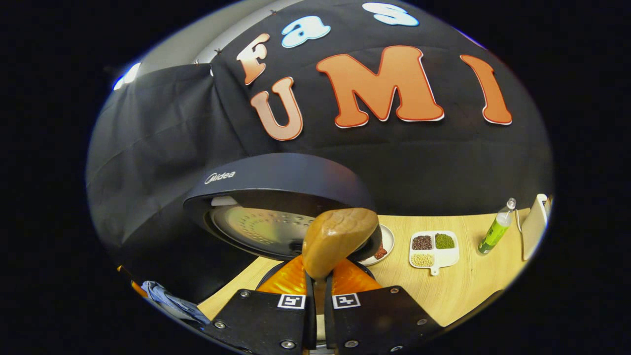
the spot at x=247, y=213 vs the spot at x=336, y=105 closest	The spot at x=247, y=213.
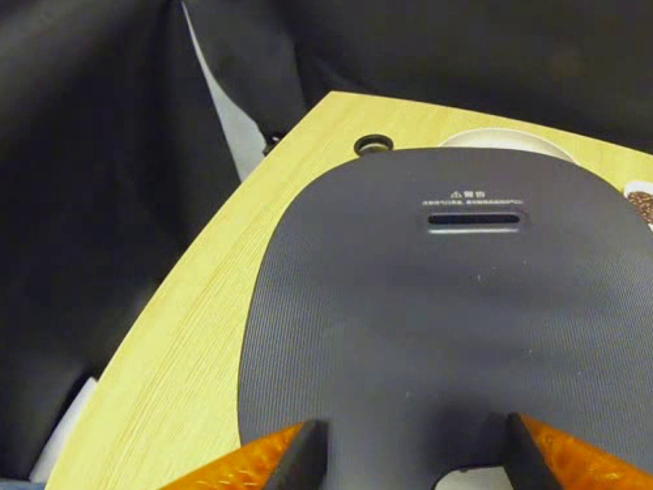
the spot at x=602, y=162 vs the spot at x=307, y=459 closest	The spot at x=307, y=459.
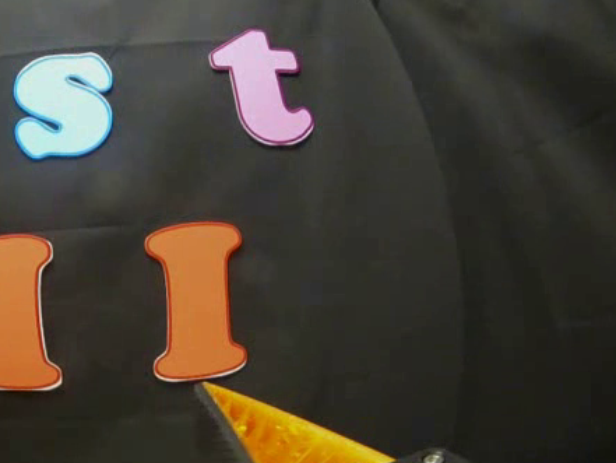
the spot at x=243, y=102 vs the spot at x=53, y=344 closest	The spot at x=53, y=344.
